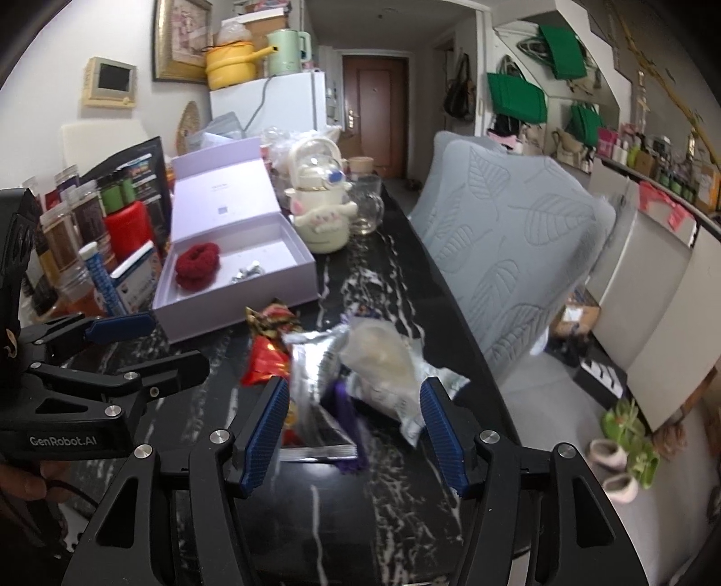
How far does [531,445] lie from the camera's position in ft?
2.729

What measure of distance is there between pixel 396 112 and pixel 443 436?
419.1 cm

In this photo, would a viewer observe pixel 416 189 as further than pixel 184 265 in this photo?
Yes

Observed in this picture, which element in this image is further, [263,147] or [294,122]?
[294,122]

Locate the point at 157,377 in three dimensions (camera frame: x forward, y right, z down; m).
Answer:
(0.102, -0.091, 0.032)

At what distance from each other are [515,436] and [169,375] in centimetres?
27.7

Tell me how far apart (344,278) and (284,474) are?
289 millimetres

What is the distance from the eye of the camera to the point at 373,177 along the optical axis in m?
0.502

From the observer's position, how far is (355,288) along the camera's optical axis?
395 mm

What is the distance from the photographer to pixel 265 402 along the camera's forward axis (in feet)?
0.329

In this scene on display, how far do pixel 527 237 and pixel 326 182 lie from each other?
1.011 ft

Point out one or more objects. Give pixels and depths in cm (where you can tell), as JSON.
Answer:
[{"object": "blue tube", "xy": [101, 281]}, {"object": "purple tassel", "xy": [344, 419], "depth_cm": 22.1}, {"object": "red fluffy scrunchie", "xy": [197, 263], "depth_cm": 37.6}, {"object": "red canister", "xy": [130, 227], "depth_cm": 37.3}, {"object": "silver pouch", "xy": [311, 360], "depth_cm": 22.3}, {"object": "open lilac box", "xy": [297, 266], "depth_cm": 33.8}]

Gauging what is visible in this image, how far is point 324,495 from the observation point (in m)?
0.181

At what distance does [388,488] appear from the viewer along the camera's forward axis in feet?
0.608

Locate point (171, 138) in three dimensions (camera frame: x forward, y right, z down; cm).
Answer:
(72.3, -67.9, -63.1)

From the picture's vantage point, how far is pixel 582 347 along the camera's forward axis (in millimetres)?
1115

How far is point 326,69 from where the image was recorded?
8.493 feet

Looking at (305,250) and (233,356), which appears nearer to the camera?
(233,356)
